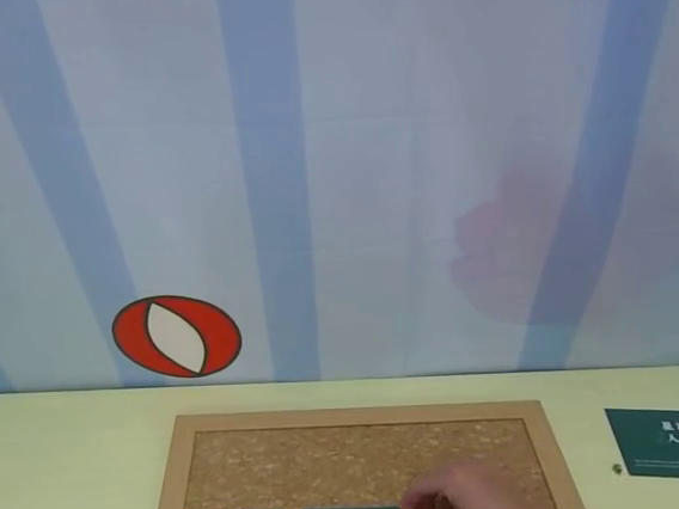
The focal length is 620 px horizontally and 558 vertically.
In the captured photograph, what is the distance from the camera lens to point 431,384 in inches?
28.18

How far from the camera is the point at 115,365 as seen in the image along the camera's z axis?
70.1 cm

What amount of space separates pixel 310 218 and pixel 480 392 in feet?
1.010

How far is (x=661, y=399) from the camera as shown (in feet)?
2.286

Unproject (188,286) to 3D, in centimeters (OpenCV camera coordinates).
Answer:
(-15.6, 3.6, 62.6)

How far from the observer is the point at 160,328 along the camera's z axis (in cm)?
66.1

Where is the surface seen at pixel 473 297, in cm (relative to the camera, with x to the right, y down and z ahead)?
(14.2, 5.2, 67.1)

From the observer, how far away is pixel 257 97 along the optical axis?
50.0 centimetres

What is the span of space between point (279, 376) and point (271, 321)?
98mm

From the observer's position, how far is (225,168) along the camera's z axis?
53.9 centimetres

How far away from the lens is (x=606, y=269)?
64.2cm

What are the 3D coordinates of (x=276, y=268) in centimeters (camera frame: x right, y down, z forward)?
(-6.4, 1.5, 61.5)

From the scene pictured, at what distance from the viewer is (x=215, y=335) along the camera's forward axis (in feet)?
2.204

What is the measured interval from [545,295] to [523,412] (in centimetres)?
14.1

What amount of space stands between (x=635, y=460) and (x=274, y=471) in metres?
0.363

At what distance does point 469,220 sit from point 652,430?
32.2 centimetres

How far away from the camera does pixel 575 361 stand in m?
0.734

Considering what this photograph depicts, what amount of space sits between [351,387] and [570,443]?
238mm
